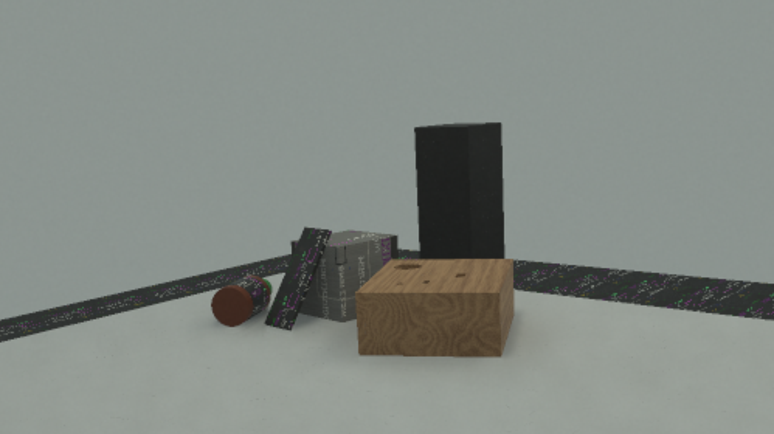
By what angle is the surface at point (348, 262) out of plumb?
0 degrees
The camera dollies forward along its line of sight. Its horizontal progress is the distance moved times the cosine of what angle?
8 degrees
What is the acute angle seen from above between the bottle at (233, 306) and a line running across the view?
75 degrees
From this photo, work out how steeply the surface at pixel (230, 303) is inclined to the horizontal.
90 degrees
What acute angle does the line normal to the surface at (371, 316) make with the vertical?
90 degrees
